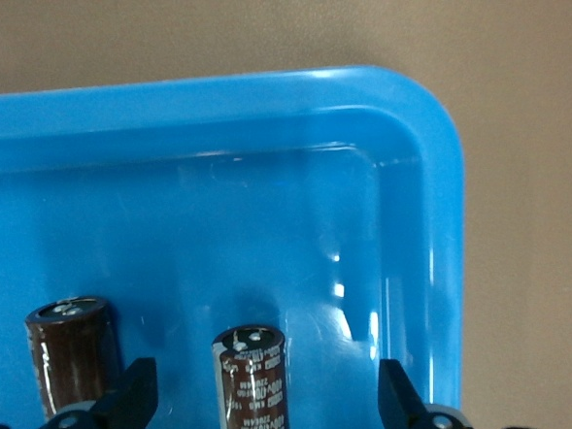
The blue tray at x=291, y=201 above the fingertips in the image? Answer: Yes.
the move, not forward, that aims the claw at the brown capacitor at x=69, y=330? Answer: 76 millimetres to the left, then 28 millimetres up.
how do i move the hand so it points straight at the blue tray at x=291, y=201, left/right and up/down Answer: 10 millimetres to the right, then 77 millimetres up.
